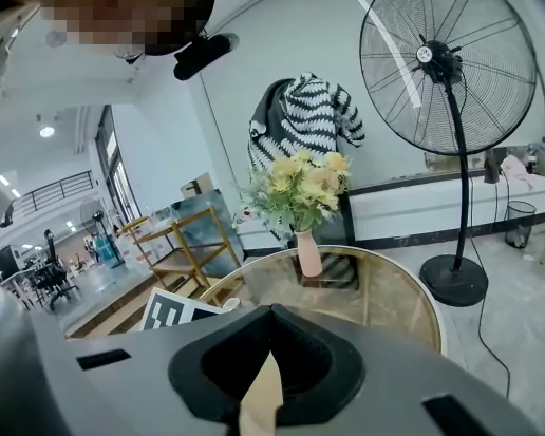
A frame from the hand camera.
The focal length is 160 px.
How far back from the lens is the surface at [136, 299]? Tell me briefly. About 115.4 centimetres from the camera.
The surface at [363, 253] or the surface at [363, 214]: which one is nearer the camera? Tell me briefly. It looks like the surface at [363, 253] is nearer.
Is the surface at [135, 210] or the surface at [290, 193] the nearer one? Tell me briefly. That's the surface at [290, 193].
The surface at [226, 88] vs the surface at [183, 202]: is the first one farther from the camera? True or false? True.
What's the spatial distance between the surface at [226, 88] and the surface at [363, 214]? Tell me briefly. It's about 164.5 centimetres.
